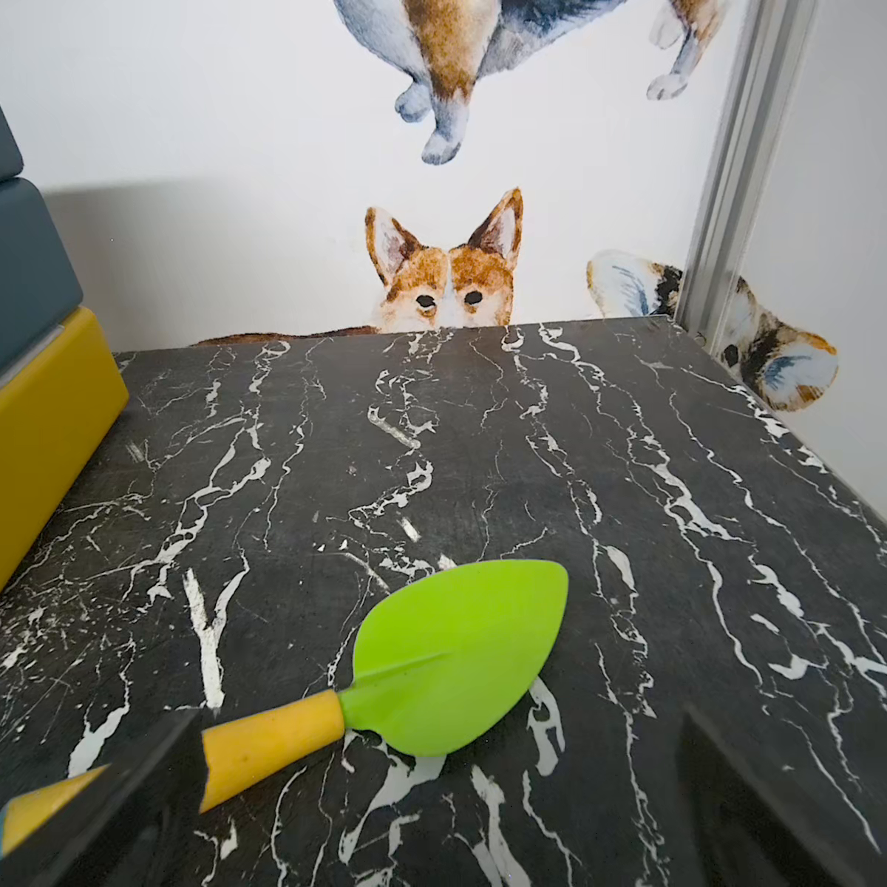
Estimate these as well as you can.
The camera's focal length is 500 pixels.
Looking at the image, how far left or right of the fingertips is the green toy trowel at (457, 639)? Right: 5 mm
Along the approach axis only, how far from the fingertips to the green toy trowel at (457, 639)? ~95 mm
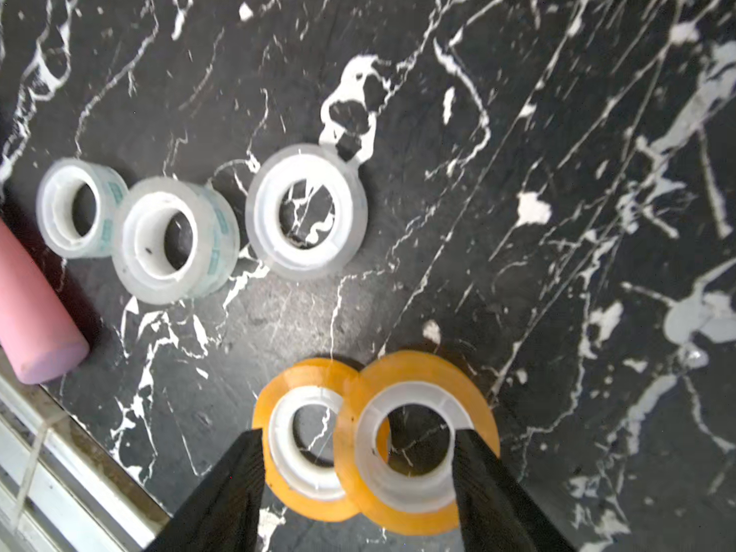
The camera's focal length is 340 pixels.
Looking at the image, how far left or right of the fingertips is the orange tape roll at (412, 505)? Right: 17 mm
